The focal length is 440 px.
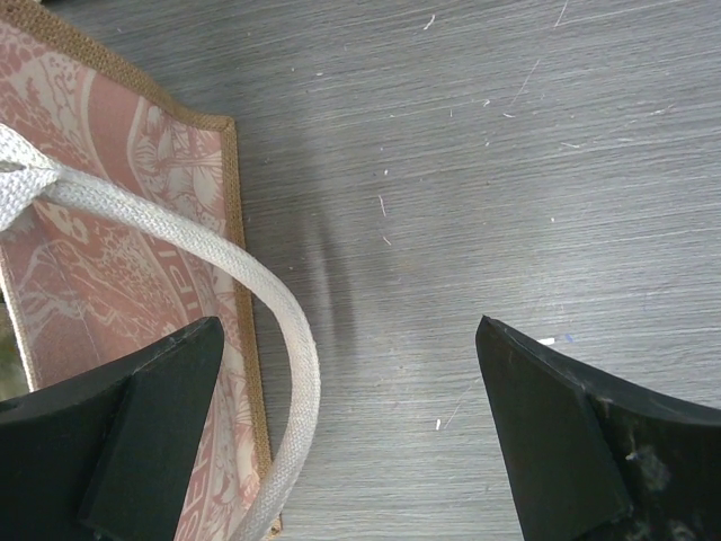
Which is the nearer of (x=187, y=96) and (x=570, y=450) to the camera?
(x=570, y=450)

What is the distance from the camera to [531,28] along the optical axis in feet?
1.017

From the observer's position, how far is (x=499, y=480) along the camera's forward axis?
331mm

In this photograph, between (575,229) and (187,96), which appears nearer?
(575,229)

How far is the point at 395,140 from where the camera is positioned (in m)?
0.329

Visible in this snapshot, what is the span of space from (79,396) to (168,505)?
44 mm

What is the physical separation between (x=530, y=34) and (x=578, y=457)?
1.040ft

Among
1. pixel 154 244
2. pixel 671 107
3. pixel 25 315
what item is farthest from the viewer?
pixel 671 107

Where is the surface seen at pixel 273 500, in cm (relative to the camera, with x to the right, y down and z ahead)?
(-3.7, 10.2, 20.0)

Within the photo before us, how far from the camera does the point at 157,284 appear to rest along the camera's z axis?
197mm

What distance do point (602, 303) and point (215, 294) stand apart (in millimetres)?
284

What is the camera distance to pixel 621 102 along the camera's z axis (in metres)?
0.304

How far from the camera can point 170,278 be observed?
21.4cm

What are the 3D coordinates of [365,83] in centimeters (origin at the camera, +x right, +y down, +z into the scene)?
(0.8, -14.3, 33.0)

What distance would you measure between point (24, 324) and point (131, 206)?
0.159 feet

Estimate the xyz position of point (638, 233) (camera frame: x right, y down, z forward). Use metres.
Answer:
(0.199, -0.029, 0.307)

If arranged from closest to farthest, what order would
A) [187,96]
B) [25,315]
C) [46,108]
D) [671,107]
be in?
[25,315] < [46,108] < [671,107] < [187,96]

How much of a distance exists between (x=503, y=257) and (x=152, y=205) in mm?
248

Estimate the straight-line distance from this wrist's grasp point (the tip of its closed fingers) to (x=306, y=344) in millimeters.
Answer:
91

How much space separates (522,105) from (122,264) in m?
0.279

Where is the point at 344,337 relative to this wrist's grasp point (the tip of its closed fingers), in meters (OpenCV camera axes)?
(-0.006, 0.030, 0.195)

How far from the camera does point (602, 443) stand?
75 mm

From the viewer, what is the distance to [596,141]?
308mm

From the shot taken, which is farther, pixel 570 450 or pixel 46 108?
pixel 46 108

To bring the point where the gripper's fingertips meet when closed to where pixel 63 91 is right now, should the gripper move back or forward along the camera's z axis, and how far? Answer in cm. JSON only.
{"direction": "forward", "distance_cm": 4.1}

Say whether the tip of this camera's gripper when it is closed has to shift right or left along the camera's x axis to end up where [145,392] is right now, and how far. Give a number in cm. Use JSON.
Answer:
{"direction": "left", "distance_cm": 4.3}

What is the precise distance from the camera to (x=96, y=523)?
79 millimetres
